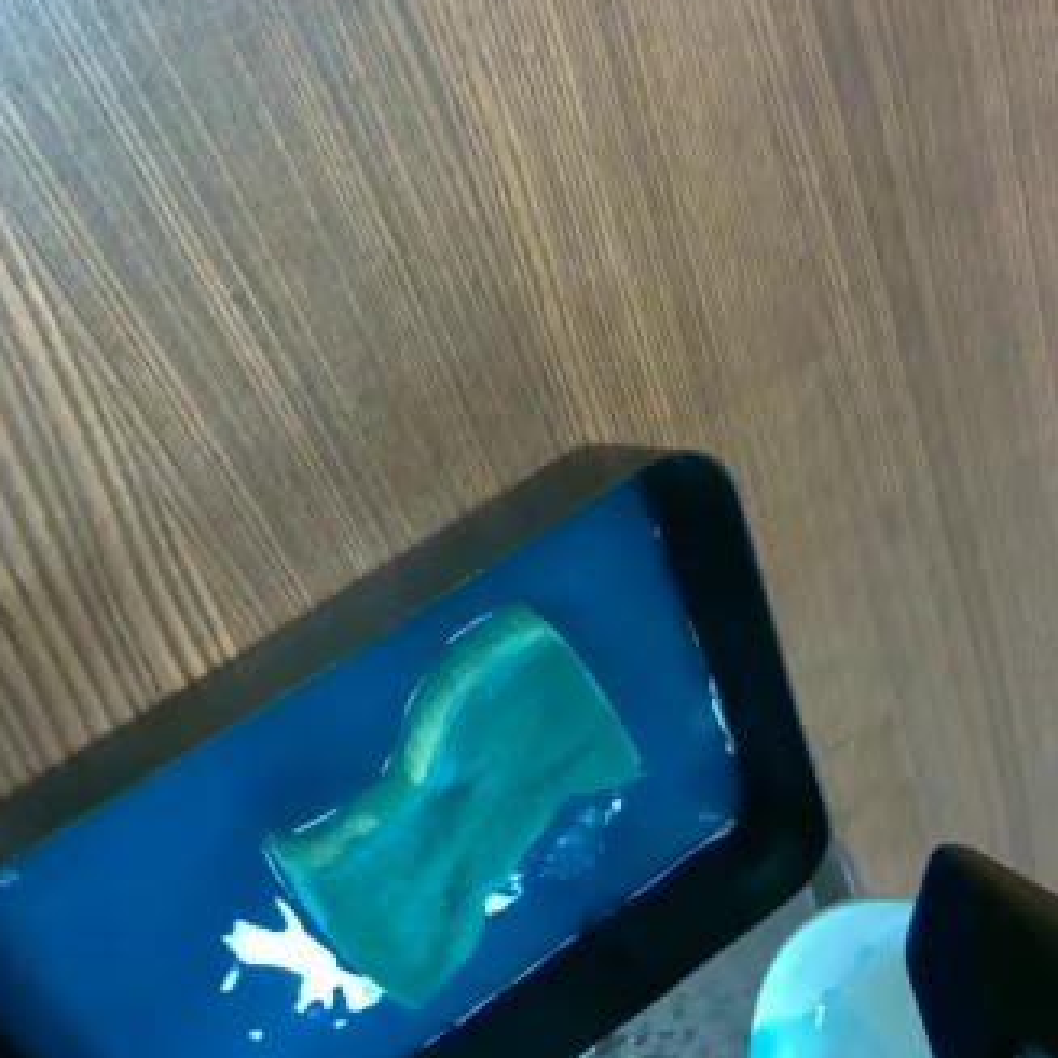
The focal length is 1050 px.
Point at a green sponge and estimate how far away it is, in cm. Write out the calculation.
Pixel: (467, 781)
Edges: (328, 942), (583, 666)
Span in pixels = √((583 - 328)² + (942 - 666)²) = 376 px
True span ≈ 11.1 cm
Depth = focal length · true span / span in pixels = 1050 · 11.1 / 376 = 31.0 cm
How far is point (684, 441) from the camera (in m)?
0.347
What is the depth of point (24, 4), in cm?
23.9
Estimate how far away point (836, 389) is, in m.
0.366
